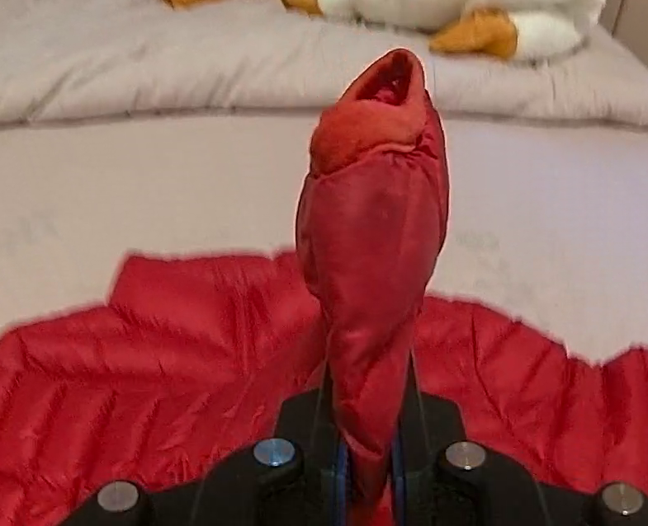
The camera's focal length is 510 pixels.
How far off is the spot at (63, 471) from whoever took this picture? Around 238 millimeters
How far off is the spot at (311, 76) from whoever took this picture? Around 596 millimeters
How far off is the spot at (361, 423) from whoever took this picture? Around 85 millimeters
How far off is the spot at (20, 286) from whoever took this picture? Around 389 millimeters
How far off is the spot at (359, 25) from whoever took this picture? Around 698 millimeters
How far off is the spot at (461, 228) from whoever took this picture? Around 476 millimeters
